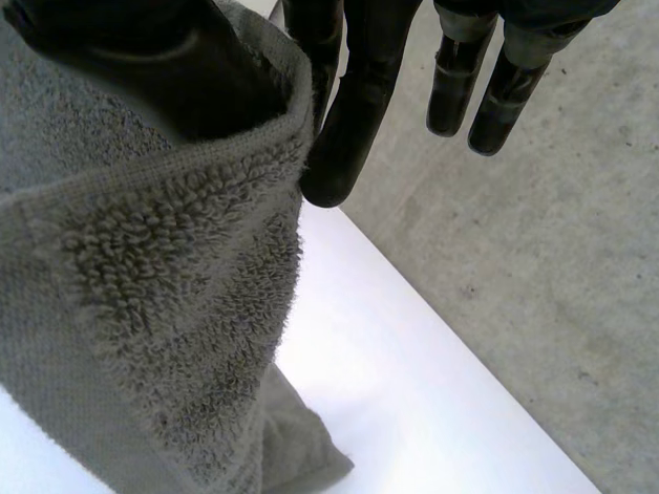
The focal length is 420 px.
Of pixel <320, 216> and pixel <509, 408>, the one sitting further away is pixel <320, 216>.
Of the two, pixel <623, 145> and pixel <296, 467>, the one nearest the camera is pixel <296, 467>.
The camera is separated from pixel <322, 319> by 22.6 inches.
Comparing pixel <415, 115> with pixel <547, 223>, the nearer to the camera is pixel <547, 223>.
